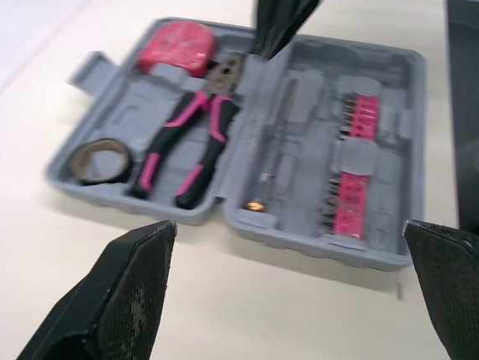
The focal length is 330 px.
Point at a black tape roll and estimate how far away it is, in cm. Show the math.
Pixel: (82, 156)
Edge pixels: (69, 164), (132, 158)
Span in pixels = sqrt((132 - 69)^2 + (164 - 158)^2) = 63 px
Actual span: about 4.3 cm
Distance = focal length * actual span / span in pixels = 330 * 4.3 / 63 = 22.5 cm
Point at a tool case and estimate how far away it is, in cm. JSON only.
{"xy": [331, 70], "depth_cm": 28.9}
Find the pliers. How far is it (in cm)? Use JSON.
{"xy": [213, 99], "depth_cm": 26.1}
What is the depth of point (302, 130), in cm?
24.3
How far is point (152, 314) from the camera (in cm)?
7.8
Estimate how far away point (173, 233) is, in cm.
10.1
